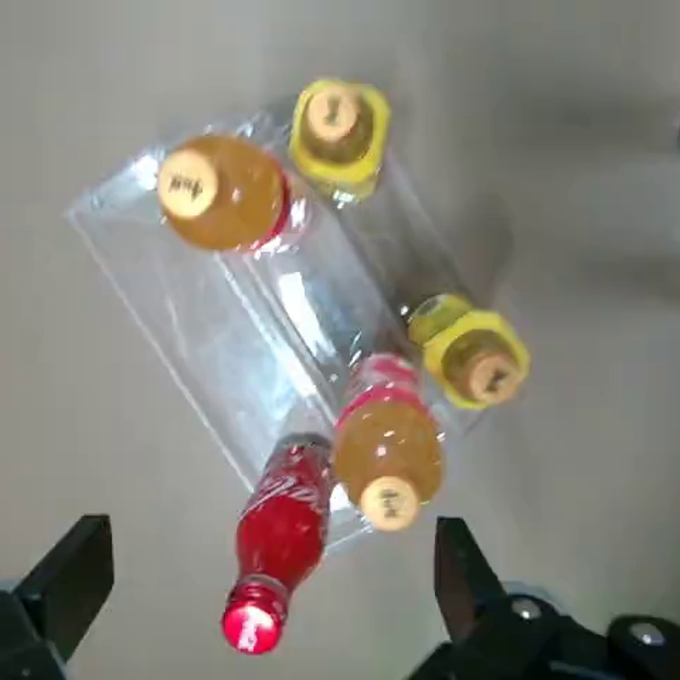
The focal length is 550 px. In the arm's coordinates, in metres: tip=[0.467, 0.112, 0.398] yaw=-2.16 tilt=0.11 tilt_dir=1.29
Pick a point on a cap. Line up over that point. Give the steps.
Cap: at (387, 503)
Spot straight below the gripper: (349, 334)
Offset right in the picture: about 0.033 m
Offset up in the picture: about -0.043 m
Picture right, in the arm's axes = (cos(yaw), sin(yaw)) = (cos(-2.16), sin(-2.16)) = (-0.556, -0.831)
Picture up, in the arm's axes = (-sin(yaw), cos(yaw)) = (0.831, -0.556)
Move = offset right * picture right + offset up * picture up = 0.033 * (-0.556, -0.831) + (-0.043) * (0.831, -0.556) = (-0.054, -0.004) m
Goal = tip + move = (0.467, 0.112) + (-0.054, -0.004) = (0.413, 0.108) m
Distance to move = sqrt((-0.054)^2 + (-0.004)^2) = 0.054 m
Lined up before moving (within 0.02 m)? 0.054 >= 0.02, so no
